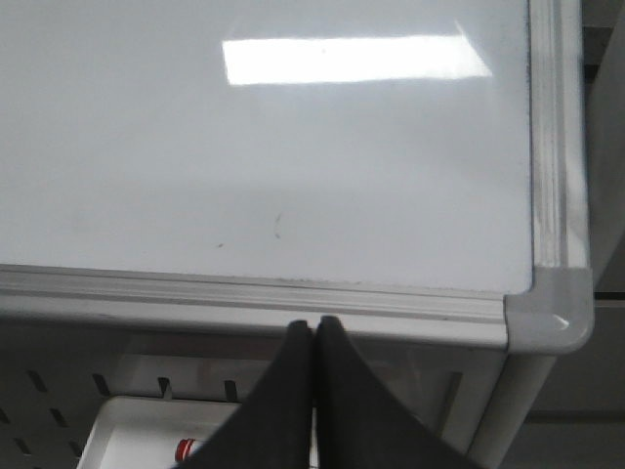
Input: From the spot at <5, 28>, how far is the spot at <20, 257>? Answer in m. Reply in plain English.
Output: The vector from the spot at <5, 28> to the spot at <20, 257> has a length of 0.096 m.
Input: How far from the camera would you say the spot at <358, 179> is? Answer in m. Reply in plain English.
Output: The distance from the camera to the spot at <358, 179> is 0.188 m.
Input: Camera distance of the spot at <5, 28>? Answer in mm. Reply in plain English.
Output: The distance between the lens and the spot at <5, 28> is 200 mm.
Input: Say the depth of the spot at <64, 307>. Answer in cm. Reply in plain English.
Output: The depth of the spot at <64, 307> is 17.9 cm.
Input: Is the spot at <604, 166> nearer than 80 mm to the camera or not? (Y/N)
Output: N.
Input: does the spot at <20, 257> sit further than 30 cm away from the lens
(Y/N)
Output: N.
